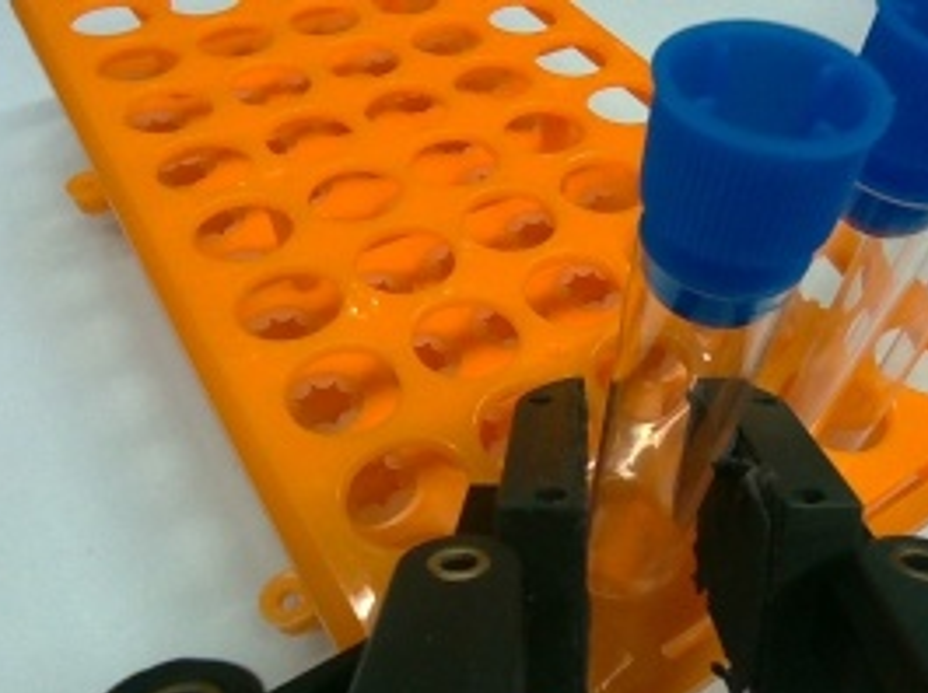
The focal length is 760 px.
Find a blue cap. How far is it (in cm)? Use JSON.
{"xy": [719, 152], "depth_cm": 4.3}
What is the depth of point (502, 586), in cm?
6.8
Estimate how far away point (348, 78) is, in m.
0.18
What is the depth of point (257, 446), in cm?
11.6
